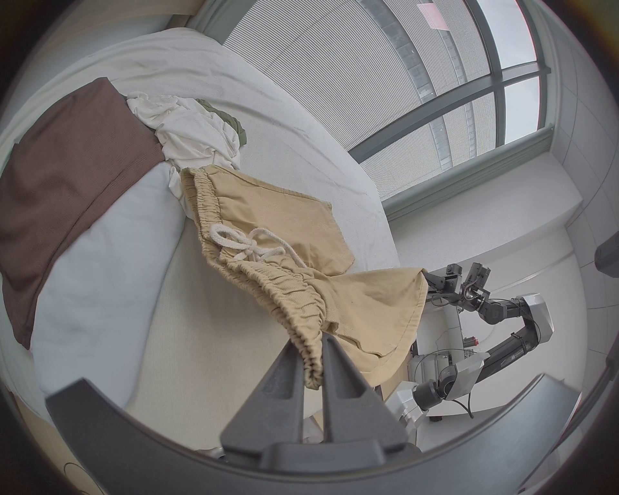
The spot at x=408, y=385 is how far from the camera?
approx. 38.8 centimeters

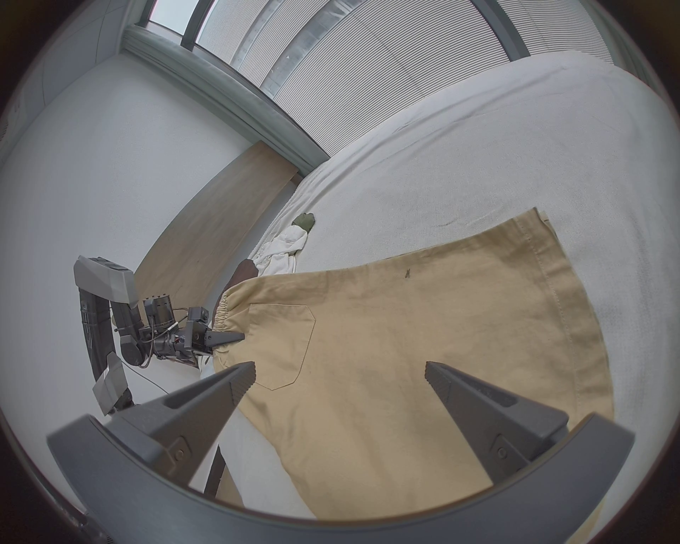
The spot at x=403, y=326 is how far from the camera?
approx. 14.8 centimeters

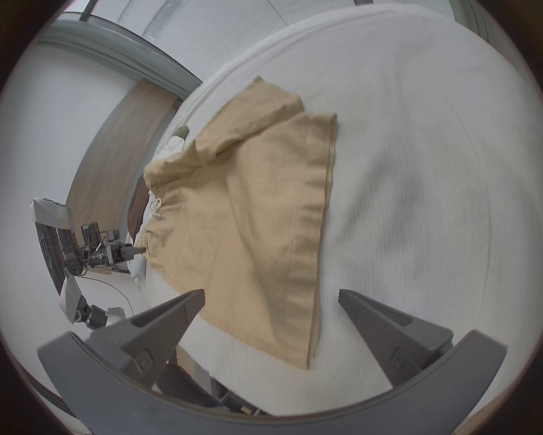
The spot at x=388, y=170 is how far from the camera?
approx. 9.2 centimeters

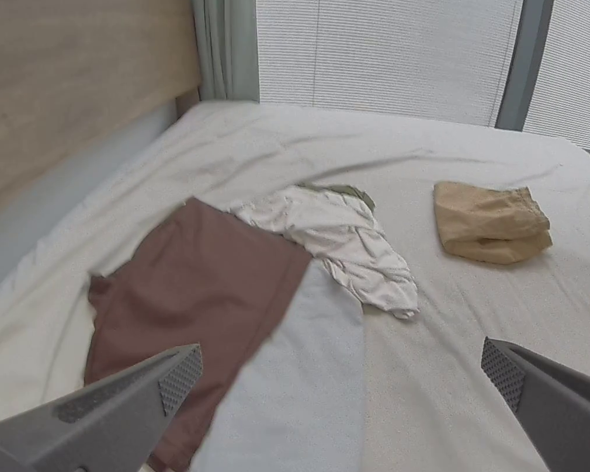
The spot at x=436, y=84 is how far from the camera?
approx. 127.6 centimeters

